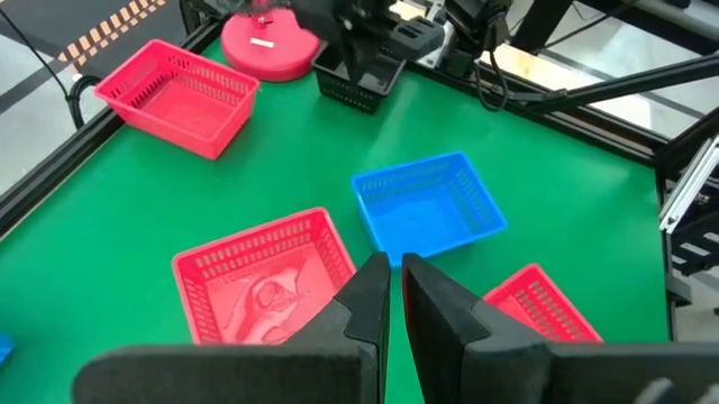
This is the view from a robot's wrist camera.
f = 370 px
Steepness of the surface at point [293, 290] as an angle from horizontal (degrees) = 0
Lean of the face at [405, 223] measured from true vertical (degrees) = 90
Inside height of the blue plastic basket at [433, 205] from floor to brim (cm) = 5.5
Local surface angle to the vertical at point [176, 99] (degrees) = 88
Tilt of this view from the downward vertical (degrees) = 31
